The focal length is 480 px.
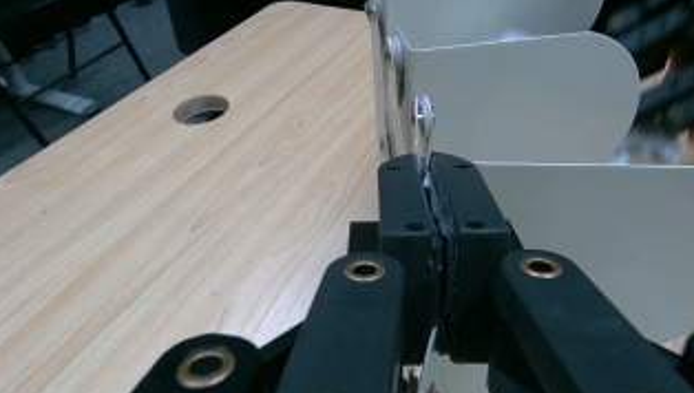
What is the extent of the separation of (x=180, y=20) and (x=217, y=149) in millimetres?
1298

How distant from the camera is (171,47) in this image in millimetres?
2035

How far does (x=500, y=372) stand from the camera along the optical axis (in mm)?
78

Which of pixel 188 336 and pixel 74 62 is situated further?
pixel 74 62

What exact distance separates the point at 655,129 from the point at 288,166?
0.816 ft

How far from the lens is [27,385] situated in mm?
260

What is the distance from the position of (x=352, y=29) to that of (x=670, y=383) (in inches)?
21.59

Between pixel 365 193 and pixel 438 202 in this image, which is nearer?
pixel 438 202

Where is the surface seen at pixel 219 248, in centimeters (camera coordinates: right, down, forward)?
(-8.1, 3.4, 31.9)

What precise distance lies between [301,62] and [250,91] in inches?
2.69

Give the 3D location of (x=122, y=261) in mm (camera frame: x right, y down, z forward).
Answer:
(-142, 42, 319)

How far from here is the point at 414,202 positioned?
0.093 metres

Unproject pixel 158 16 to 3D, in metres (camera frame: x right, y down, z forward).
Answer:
(-0.857, -0.824, 2.293)

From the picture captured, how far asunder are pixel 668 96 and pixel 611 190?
14.8cm

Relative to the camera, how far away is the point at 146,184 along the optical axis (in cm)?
37.7

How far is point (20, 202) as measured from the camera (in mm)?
375

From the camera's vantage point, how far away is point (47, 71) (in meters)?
1.920

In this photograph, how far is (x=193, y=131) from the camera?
1.394ft

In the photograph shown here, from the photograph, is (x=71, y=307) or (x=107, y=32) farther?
(x=107, y=32)

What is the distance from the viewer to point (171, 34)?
2.135 m

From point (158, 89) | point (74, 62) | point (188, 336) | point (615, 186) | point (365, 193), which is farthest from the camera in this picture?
point (74, 62)

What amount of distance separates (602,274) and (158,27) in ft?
7.848

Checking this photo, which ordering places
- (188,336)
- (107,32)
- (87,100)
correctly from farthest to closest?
1. (107,32)
2. (87,100)
3. (188,336)
